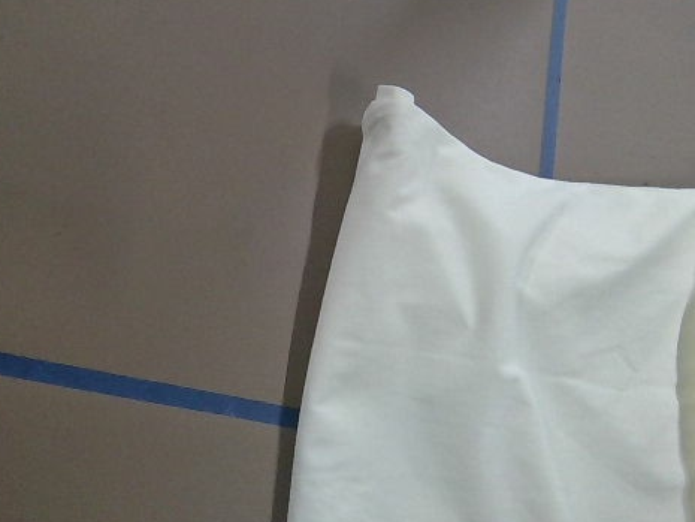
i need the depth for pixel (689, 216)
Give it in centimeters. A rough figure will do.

about 46 cm

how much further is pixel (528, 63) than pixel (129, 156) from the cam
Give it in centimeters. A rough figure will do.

about 10 cm

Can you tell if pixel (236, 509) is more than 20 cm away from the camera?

yes

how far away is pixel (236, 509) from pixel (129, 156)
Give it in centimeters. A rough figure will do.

about 18 cm

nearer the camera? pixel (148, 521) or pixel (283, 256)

pixel (148, 521)

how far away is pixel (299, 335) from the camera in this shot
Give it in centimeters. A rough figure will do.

about 36 cm

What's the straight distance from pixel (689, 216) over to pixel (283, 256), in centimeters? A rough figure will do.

about 28 cm

